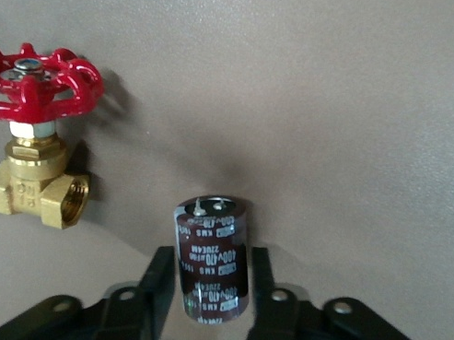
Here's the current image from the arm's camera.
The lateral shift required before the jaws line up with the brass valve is 71 millimetres to the left.
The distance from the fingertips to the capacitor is 36 millimetres.
